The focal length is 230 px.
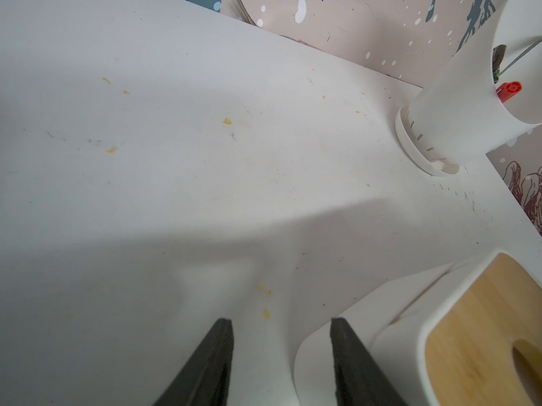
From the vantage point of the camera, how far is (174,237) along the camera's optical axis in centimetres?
14.1

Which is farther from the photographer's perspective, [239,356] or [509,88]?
[509,88]

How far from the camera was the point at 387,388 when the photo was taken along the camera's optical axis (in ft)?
0.196

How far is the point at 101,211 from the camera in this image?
132 mm

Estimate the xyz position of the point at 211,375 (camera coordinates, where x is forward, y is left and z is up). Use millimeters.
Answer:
(74, 18, -51)

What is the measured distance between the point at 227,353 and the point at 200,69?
21.4 cm

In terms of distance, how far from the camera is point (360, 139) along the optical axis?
0.898 feet

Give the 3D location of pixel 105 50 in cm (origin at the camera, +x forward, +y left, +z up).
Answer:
(17.9, 12.5, 10.9)

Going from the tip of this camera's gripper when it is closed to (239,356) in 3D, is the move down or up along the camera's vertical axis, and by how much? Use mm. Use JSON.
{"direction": "down", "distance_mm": 30}

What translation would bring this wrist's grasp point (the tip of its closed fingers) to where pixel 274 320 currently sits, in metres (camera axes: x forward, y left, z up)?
(0.047, 0.003, -0.020)

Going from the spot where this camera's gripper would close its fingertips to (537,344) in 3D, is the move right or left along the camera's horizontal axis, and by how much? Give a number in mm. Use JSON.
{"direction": "right", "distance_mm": 109}

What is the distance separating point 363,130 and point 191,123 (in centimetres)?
21.2

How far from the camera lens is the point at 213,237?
0.150 metres

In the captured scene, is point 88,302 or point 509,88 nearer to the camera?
point 88,302

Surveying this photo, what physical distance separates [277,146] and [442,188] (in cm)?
25.6

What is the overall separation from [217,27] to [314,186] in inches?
7.90

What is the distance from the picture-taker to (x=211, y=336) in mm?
85

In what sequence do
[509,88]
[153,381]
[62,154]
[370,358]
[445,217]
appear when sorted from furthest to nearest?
[445,217] → [509,88] → [62,154] → [153,381] → [370,358]

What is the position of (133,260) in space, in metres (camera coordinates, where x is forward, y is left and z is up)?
(0.128, 0.073, -0.029)

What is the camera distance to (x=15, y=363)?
0.097 m

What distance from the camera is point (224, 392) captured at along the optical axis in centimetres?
8.7

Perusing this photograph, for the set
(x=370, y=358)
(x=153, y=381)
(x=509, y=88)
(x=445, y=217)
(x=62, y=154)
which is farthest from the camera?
(x=445, y=217)

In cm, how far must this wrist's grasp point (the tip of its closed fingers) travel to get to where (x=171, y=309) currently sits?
6.5

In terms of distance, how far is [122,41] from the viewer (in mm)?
190

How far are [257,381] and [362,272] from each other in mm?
109

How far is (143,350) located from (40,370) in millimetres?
36

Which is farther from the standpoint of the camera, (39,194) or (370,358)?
(39,194)
